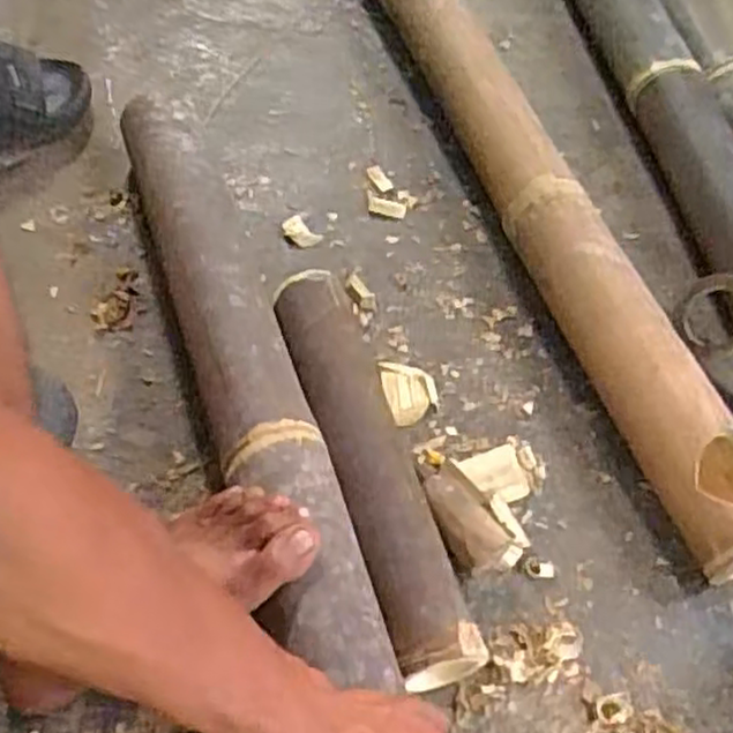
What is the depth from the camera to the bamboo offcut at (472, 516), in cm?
69.0
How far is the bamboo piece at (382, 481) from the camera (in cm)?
69.5
